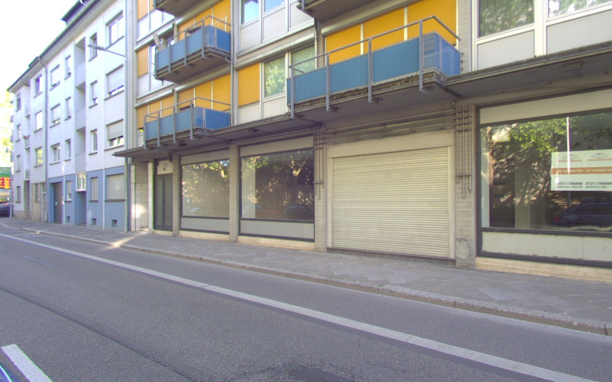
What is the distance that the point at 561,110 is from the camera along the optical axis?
6875 mm

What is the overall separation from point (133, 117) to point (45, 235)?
8492mm

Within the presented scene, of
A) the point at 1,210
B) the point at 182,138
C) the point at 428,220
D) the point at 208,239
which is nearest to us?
the point at 428,220

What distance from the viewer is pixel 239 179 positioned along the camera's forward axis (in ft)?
43.2

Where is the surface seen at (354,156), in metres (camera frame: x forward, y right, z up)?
(9.90, 1.29, 0.89)

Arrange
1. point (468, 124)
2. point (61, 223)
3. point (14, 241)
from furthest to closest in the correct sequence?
1. point (61, 223)
2. point (14, 241)
3. point (468, 124)

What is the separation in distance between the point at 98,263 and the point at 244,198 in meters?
4.99

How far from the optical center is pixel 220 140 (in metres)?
13.3

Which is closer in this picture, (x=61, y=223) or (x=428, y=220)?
(x=428, y=220)

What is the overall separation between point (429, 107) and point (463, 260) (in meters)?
3.36

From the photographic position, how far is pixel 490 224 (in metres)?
8.20

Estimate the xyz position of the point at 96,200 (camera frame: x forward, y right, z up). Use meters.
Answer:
(22.20, -12.37, -0.54)

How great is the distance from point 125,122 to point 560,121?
18007 millimetres

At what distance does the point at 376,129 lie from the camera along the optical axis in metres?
9.32

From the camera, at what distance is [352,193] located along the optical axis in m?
9.97

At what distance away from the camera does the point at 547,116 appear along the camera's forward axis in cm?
701

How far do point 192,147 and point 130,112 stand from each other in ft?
20.1

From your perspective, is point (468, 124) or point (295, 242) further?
point (295, 242)

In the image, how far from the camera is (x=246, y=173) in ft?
44.0

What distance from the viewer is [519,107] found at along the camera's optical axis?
7.34 metres

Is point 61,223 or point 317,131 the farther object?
point 61,223

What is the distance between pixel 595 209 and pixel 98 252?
21.3m

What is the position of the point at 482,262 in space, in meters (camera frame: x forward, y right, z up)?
(7.68, 3.64, -1.44)
